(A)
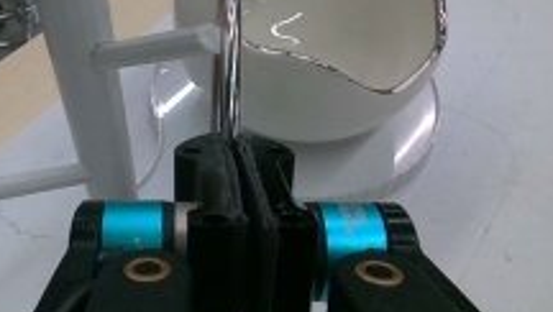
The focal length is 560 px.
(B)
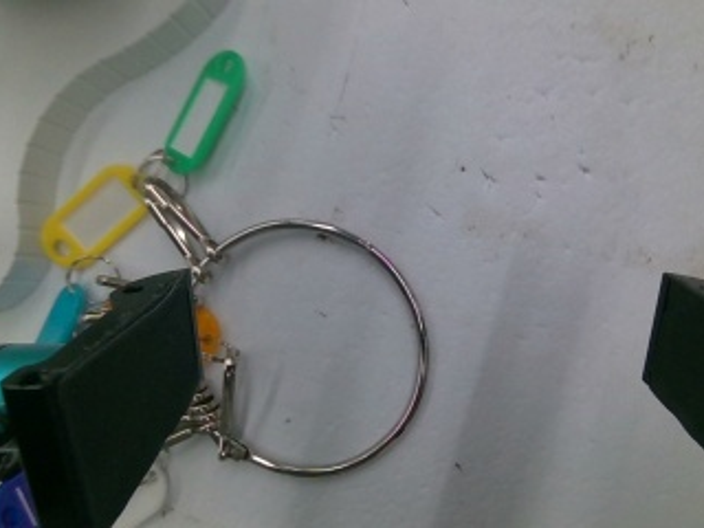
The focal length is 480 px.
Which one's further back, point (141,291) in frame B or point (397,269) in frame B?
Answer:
point (397,269) in frame B
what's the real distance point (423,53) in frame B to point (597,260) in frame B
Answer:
3.6 in
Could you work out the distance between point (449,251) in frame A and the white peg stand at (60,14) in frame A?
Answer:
8.7 in
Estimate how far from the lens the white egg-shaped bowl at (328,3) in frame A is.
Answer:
12.7 in
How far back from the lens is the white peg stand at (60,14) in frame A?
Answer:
5.5 in
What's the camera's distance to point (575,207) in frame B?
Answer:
5.9 in
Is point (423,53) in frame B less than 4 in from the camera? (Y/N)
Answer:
N
